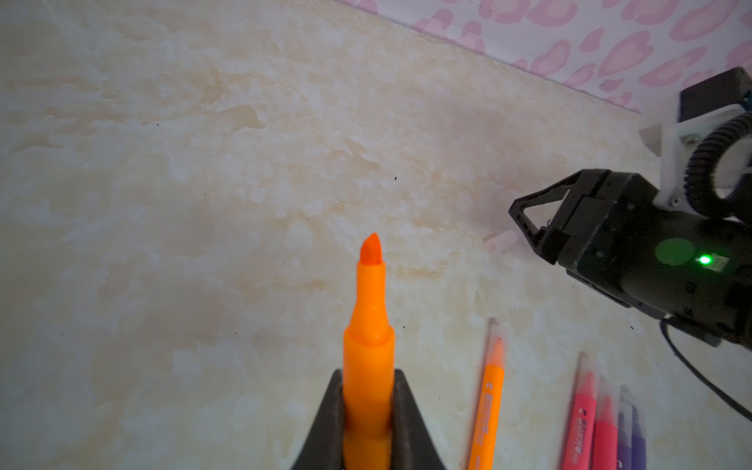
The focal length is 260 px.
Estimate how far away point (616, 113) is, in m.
0.488
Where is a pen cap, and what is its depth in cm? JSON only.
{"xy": [607, 410], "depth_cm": 25.5}
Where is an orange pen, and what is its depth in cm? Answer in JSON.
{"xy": [369, 333], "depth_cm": 7.0}
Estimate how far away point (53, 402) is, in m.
0.155
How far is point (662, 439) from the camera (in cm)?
27.1
